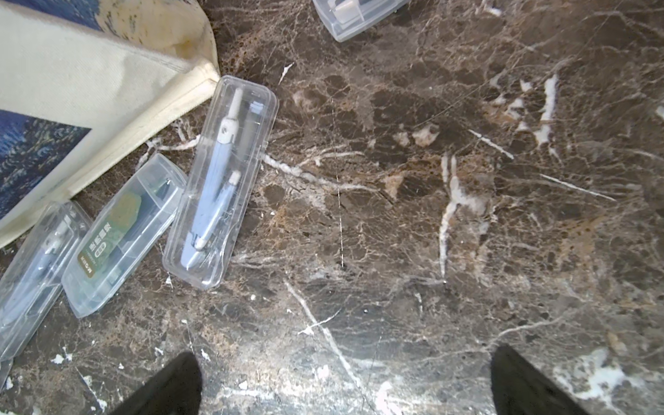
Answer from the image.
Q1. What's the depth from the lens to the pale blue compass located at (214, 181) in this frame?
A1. Somewhere near 21.2cm.

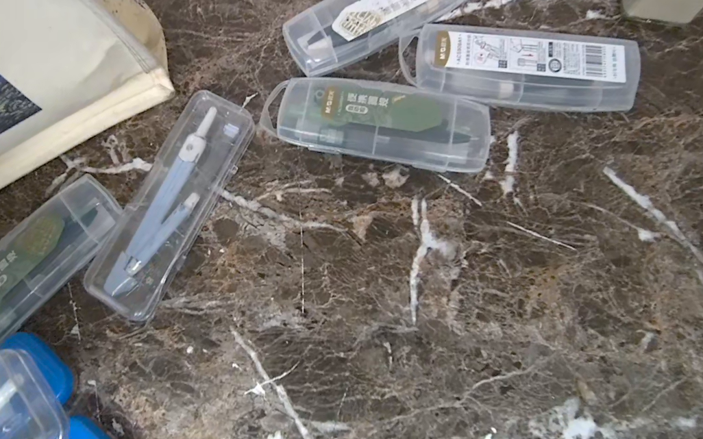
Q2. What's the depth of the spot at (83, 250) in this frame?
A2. Somewhere near 26.1cm.

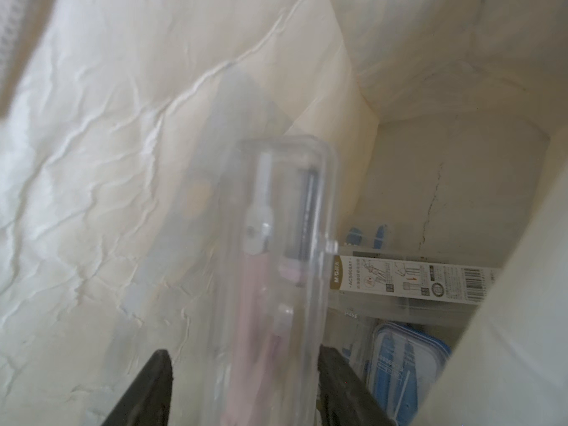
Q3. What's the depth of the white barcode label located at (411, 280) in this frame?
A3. Somewhere near 22.4cm.

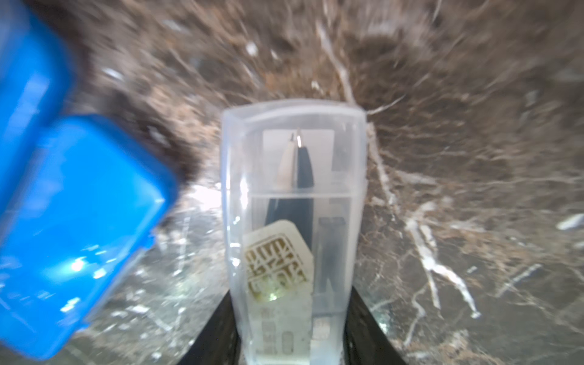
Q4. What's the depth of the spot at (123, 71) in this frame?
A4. Somewhere near 8.7cm.

